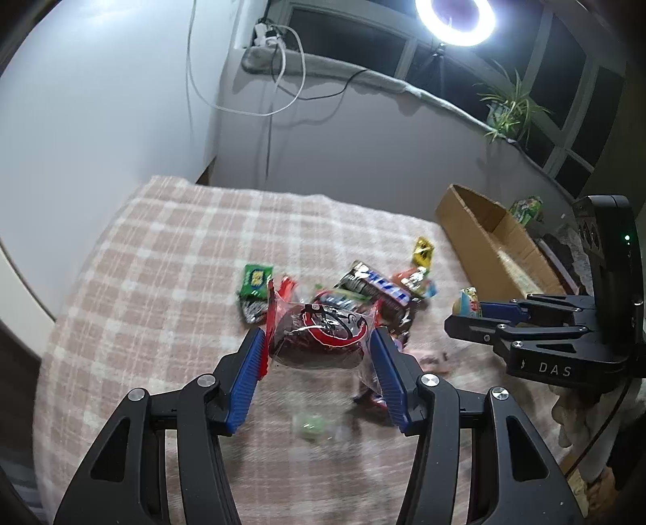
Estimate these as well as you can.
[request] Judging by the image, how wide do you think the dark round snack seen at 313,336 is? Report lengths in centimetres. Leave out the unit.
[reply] 3.0
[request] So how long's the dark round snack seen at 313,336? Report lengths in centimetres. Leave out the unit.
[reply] 4.2
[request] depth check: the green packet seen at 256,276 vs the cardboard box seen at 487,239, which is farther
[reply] cardboard box
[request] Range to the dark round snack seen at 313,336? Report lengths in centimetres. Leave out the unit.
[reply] 10.6
